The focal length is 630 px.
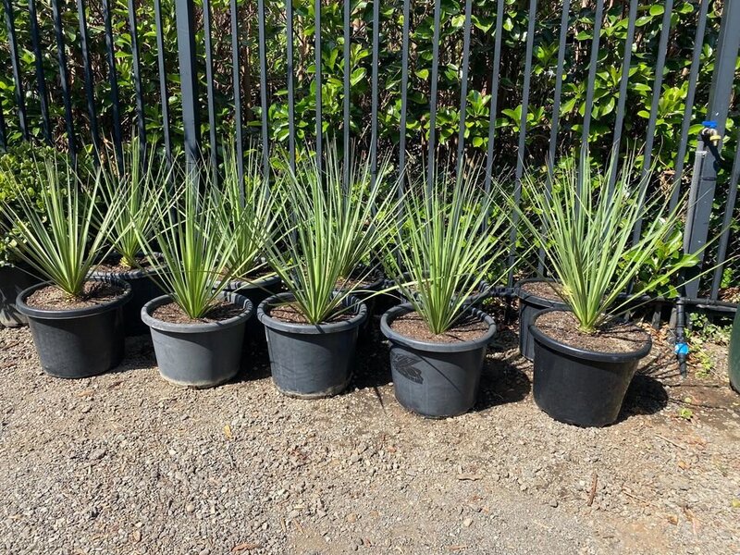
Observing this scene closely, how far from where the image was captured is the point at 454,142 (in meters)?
4.25

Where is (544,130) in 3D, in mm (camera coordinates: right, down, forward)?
(1131, -951, 4062)

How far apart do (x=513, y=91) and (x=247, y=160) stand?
1.82 metres

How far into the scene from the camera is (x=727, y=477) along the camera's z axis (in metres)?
2.49

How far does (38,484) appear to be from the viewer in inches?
93.4

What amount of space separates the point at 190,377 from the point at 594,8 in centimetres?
322

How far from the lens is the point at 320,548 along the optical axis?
2.11 meters

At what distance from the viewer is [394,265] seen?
11.8 ft

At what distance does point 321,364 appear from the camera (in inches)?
115

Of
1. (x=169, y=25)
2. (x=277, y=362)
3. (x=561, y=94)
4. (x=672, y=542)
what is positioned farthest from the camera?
(x=169, y=25)

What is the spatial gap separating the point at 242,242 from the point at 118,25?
191 centimetres

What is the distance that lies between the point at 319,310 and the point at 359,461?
71 centimetres

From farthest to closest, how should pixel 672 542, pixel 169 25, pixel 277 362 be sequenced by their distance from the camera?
pixel 169 25 → pixel 277 362 → pixel 672 542

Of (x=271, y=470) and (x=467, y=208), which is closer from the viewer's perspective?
(x=271, y=470)

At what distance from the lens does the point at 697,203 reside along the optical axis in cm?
340

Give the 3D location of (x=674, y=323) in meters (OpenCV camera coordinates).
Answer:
(1.79, 0.27, 3.67)

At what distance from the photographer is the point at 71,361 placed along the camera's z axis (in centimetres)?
310

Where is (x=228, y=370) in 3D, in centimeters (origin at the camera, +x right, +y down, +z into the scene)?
(-70, 46, 309)

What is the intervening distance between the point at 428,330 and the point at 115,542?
1.54 m

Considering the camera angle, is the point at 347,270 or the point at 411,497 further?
the point at 347,270

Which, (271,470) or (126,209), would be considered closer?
(271,470)

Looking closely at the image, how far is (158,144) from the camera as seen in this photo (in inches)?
164

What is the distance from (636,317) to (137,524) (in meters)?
3.03
